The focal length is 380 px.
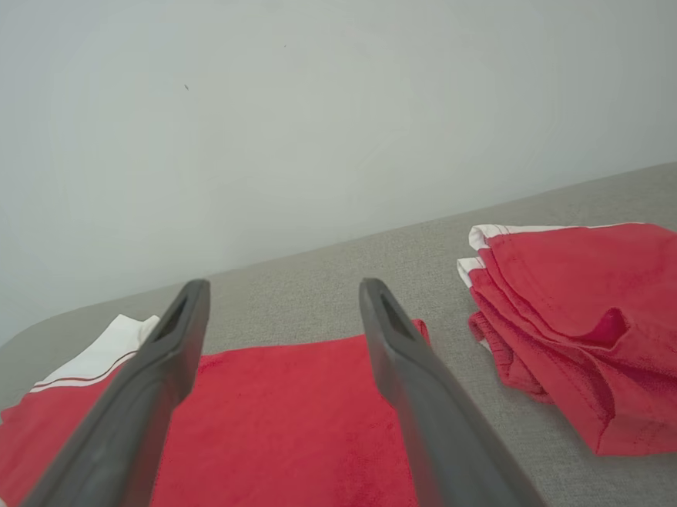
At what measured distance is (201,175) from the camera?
619mm

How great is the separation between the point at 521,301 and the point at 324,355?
5.70 inches

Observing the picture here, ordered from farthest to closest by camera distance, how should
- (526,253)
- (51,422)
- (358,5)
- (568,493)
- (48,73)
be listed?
(48,73)
(358,5)
(51,422)
(526,253)
(568,493)

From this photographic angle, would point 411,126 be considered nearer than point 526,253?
No

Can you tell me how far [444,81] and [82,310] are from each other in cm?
64.2

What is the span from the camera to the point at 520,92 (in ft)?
1.76

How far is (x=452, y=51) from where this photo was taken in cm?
51.3

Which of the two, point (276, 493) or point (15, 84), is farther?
point (15, 84)

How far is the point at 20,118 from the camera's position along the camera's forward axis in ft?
1.91

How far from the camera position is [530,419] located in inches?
8.96

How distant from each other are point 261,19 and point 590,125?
1.549 feet

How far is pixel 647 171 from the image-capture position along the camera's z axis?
1.481 ft

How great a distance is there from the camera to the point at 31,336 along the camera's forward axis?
547 mm

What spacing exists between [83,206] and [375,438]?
0.68 metres

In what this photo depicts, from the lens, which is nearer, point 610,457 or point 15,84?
point 610,457

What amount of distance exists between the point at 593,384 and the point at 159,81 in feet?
2.02

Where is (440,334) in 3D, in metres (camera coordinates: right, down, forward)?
(0.076, 0.061, 0.295)

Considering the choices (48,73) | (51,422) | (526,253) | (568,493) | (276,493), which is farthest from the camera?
(48,73)

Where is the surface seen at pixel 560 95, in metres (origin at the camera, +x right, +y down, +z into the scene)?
(0.296, -0.211, 0.534)

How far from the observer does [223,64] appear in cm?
53.0

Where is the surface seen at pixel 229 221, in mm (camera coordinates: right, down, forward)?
(-191, -57, 660)

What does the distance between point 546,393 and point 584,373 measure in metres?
0.02

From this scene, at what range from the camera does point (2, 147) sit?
0.61m
